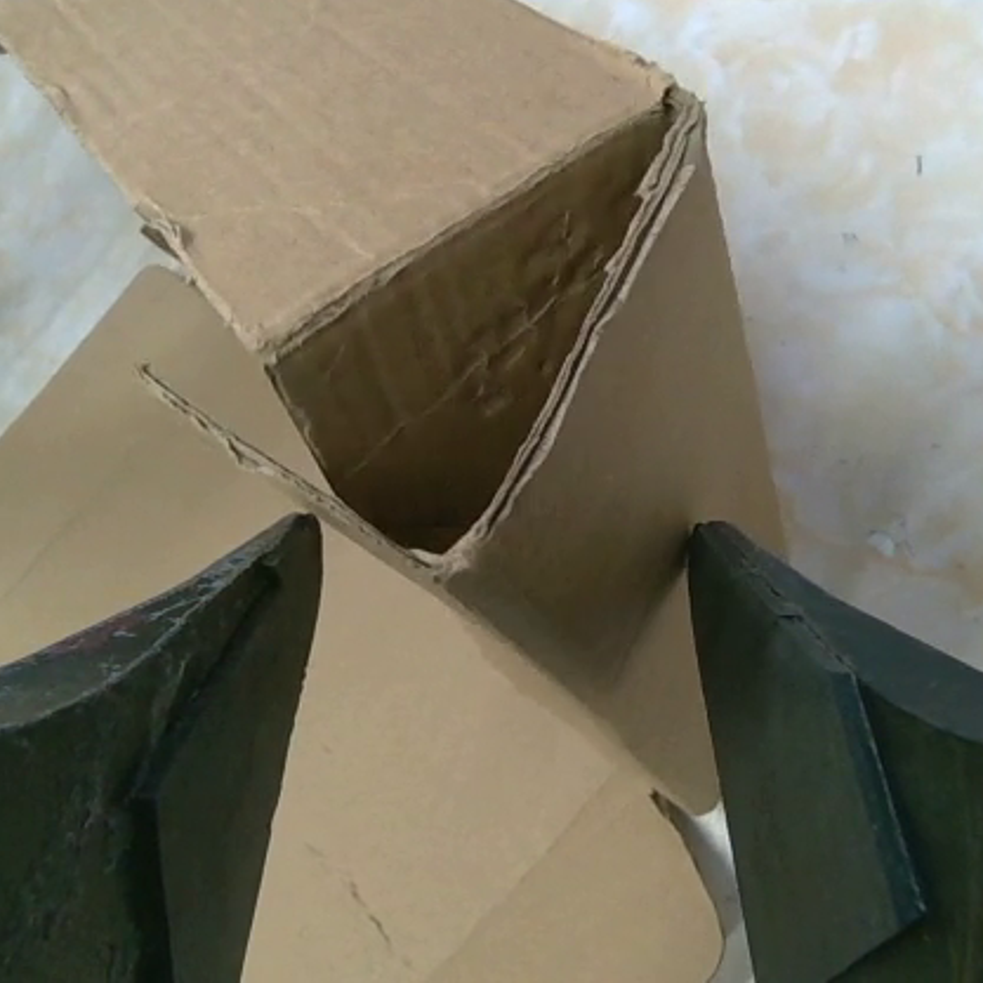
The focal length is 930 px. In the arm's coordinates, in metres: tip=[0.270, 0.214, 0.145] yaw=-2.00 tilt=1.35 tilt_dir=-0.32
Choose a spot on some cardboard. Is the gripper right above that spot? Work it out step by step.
Cardboard: pixel (458, 842)
Going straight down, the gripper lands at: (495, 549)
Gap right in the image ≈ -0.080 m
Gap up in the image ≈ -0.040 m
Image right, in the arm's axes = (cos(yaw), sin(yaw)) = (cos(-2.00), sin(-2.00)) = (-0.416, -0.909)
Image up, in the arm's axes = (-sin(yaw), cos(yaw)) = (0.909, -0.416)
Move = gap right × image right + gap up × image up = -0.080 × (-0.416, -0.909) + (-0.040) × (0.909, -0.416) = (-0.003, 0.089) m
New position = tip + move = (0.270, 0.214) + (-0.003, 0.089) = (0.267, 0.303) m
Length of the move = √((-0.003)² + 0.089²) = 0.089 m
Lined up (within 0.02 m)? 0.089 ≥ 0.02, so no
